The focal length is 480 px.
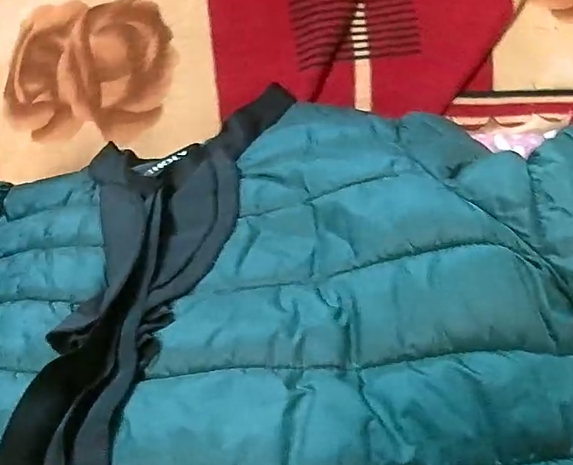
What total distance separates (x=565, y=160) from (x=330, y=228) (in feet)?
0.427

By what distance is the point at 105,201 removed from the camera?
344 mm

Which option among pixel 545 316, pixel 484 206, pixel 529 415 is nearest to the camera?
pixel 529 415

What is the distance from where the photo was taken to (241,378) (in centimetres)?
19.1

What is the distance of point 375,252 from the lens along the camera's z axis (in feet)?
0.745

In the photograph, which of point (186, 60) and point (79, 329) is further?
point (186, 60)

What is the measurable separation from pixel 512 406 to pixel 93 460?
0.545 feet

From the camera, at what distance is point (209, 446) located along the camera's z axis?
0.164 m

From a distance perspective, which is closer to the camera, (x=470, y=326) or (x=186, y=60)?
(x=470, y=326)

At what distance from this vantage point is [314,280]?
0.237 m

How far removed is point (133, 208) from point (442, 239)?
0.200m

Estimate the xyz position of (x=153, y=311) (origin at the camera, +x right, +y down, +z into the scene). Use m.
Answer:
(-0.068, 0.038, 0.236)

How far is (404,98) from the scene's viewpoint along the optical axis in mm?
404

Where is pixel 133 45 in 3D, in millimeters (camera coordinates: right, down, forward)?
(-153, -195, 442)

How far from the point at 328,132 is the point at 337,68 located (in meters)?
0.122

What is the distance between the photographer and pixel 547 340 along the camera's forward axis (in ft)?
0.587

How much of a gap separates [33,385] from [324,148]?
0.215 m

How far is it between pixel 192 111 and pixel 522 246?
0.330 m

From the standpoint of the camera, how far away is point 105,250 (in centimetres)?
29.1

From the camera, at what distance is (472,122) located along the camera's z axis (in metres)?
0.397

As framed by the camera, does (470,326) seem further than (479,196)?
No

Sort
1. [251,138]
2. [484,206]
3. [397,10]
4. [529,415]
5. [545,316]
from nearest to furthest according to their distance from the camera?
[529,415], [545,316], [484,206], [251,138], [397,10]

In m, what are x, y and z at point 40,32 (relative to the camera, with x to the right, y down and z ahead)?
(-0.274, -0.241, 0.459)
